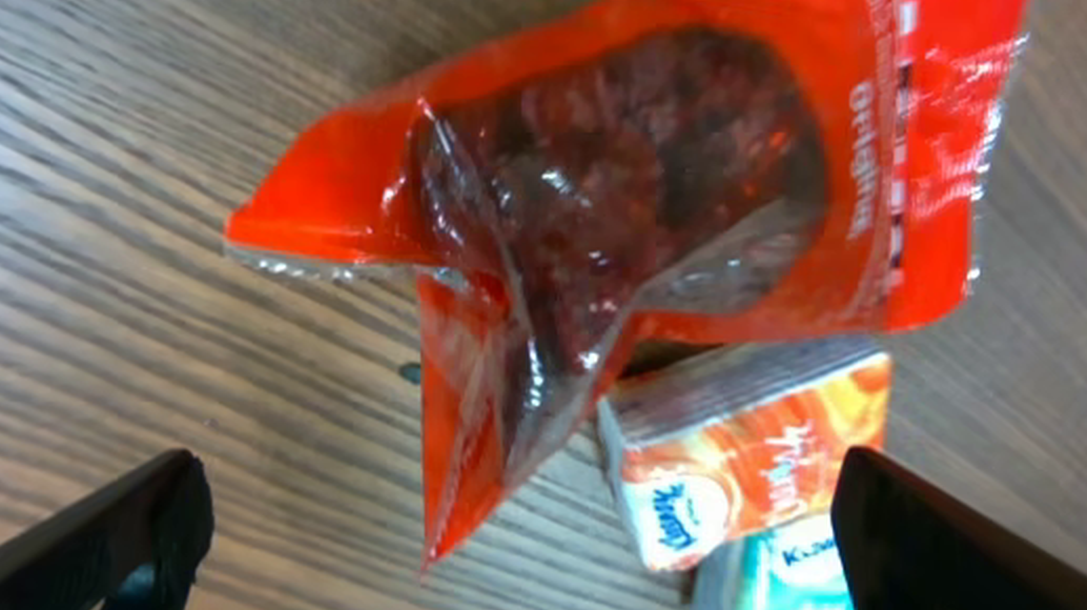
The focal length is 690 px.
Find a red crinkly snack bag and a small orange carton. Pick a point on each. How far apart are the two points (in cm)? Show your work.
Red crinkly snack bag: pixel (682, 169), depth ≈ 11.3 cm
Small orange carton: pixel (734, 428), depth ≈ 16.4 cm
Offset across the image ≈ 6.2 cm
Depth offset = 16.4 − 11.3 = 5.1 cm
Total distance = √(offset across the image² + depth offset²) = √(6.2² + 5.1²) = 8.0 cm
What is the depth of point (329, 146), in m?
0.106
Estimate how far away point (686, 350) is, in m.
0.181
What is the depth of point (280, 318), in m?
0.157
